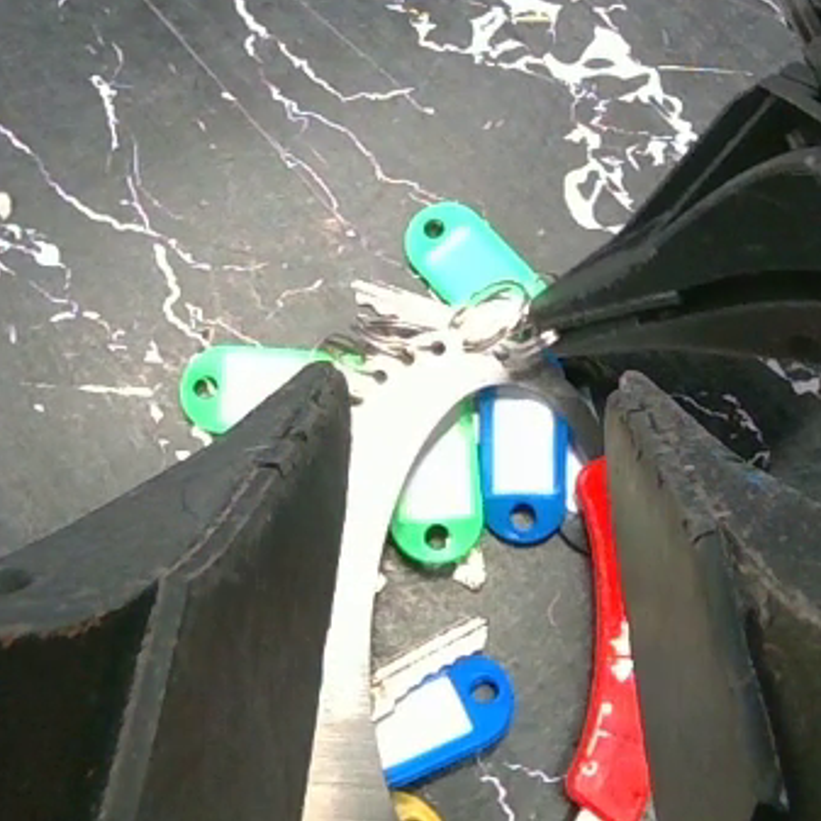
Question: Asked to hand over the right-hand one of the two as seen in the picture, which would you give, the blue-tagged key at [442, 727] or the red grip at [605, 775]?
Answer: the red grip

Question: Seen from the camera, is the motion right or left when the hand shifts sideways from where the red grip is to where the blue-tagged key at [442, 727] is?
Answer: left

